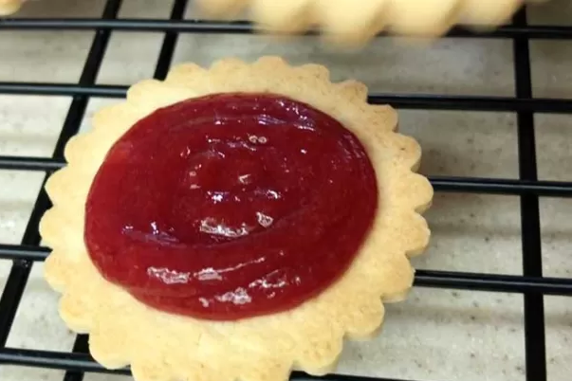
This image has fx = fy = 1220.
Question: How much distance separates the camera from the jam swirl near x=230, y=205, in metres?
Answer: 0.205 metres

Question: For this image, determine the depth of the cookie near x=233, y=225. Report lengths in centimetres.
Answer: 20.3 centimetres

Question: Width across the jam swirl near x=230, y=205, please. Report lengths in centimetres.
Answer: 4.9 centimetres

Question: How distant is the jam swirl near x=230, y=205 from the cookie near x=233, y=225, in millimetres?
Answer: 4 millimetres

